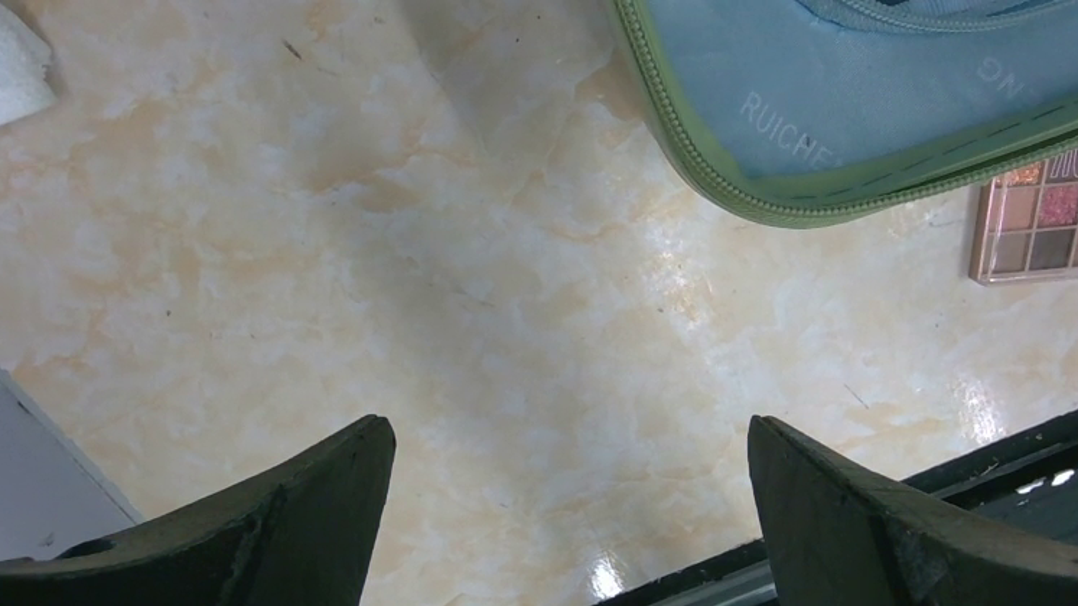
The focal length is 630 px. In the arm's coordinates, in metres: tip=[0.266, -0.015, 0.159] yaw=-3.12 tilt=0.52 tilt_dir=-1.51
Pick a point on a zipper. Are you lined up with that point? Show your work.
Zipper: at (707, 181)
Spot straight below the gripper: (574, 281)
Error right in the picture ≈ 0.033 m
Error up in the picture ≈ 0.055 m
Picture right, in the arm's axes = (cos(yaw), sin(yaw)) = (cos(-3.12), sin(-3.12)) = (-1.000, -0.022)
Picture up, in the arm's axes = (-sin(yaw), cos(yaw)) = (0.022, -1.000)
Move = error right · picture right + error up · picture up = 0.033 · (-1.000, -0.022) + 0.055 · (0.022, -1.000) = (-0.032, -0.056) m
Target = tip + move = (0.266, -0.015) + (-0.032, -0.056) = (0.234, -0.071) m
Length of the move = √((-0.032)² + (-0.056)²) = 0.064 m
Lined up (within 0.02 m)? 0.064 ≥ 0.02, so no
